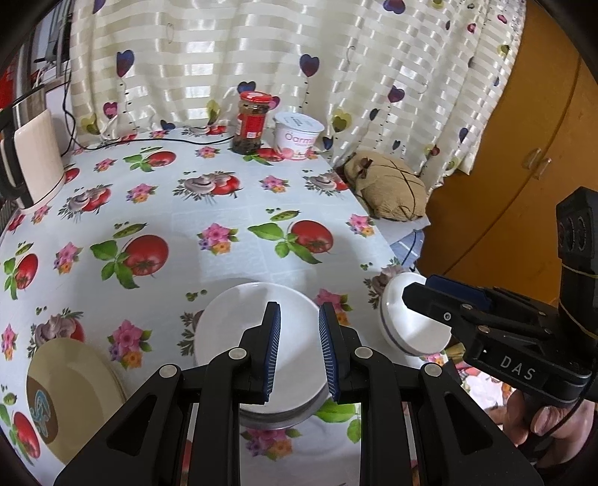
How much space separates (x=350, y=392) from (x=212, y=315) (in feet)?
0.446

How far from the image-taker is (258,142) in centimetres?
45.5

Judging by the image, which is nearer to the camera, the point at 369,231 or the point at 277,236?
the point at 277,236

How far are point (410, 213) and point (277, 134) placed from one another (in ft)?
1.473

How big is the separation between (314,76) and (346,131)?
8.30 inches

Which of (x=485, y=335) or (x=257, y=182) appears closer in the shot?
(x=485, y=335)

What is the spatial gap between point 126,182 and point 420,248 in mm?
870

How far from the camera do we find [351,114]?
1.904ft

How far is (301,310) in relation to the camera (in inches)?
7.70

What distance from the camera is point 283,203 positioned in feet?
1.262

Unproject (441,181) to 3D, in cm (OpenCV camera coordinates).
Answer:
(59.9, -28.9, 78.8)

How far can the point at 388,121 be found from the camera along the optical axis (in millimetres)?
671

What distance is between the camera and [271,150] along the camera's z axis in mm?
505

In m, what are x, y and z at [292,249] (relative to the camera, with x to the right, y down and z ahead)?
(-0.007, -0.003, 0.327)

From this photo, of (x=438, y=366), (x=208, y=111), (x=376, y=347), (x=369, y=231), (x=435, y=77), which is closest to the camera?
(x=438, y=366)

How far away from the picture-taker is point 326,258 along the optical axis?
1.091 ft

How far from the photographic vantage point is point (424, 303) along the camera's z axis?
0.131m

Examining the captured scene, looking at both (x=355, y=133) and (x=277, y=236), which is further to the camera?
(x=355, y=133)

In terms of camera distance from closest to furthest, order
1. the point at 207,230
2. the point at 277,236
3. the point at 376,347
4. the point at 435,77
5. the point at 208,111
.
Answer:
the point at 376,347
the point at 207,230
the point at 277,236
the point at 208,111
the point at 435,77

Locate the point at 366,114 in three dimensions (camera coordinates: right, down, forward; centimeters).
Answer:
(20.2, -39.8, 56.2)

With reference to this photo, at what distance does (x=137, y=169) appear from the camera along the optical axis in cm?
35.2

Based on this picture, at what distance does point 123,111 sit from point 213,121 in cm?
24.1
